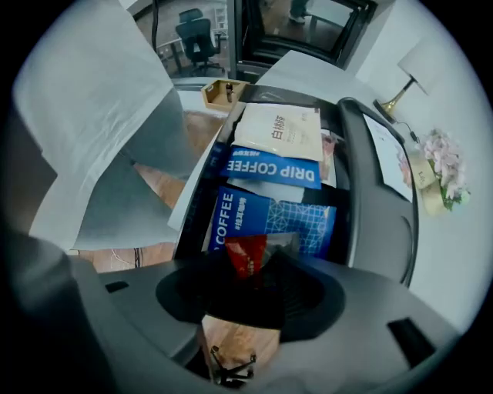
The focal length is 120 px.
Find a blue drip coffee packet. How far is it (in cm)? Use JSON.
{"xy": [273, 168], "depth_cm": 11.1}
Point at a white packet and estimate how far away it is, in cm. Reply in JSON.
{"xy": [277, 131], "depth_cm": 11.7}
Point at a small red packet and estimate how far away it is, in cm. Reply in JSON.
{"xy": [246, 253], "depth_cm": 8.4}
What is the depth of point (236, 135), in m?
0.124
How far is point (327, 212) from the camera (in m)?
0.109
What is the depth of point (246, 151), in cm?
12.1
